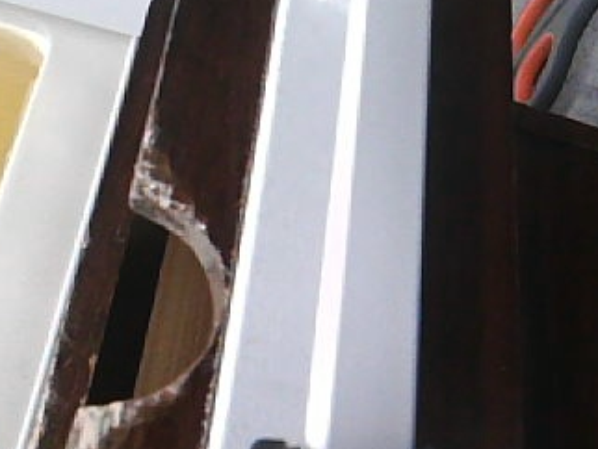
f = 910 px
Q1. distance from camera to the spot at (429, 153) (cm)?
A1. Maybe 14.9 centimetres.

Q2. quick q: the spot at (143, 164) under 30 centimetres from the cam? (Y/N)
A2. Y

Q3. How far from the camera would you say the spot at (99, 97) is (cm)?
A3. Roughly 31.6 centimetres.

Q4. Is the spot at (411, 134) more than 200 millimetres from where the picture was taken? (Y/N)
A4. N

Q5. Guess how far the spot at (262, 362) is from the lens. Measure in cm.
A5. The spot at (262, 362) sits about 11.4 centimetres away.

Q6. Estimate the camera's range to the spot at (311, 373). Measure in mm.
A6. 114 millimetres, roughly.

